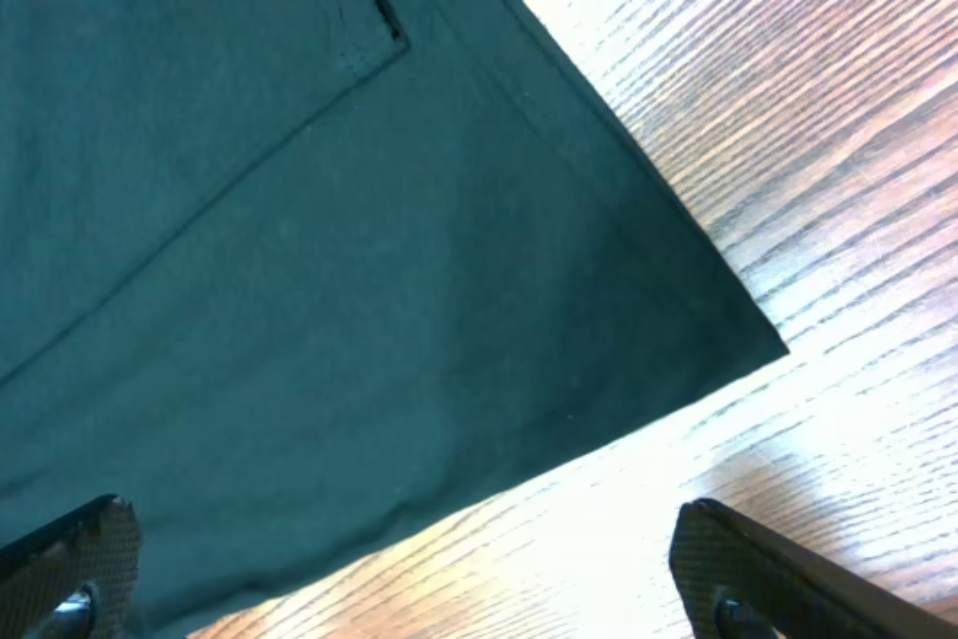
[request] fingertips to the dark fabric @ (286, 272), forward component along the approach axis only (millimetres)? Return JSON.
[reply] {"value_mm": 166}
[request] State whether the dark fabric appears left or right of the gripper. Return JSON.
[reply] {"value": "left"}
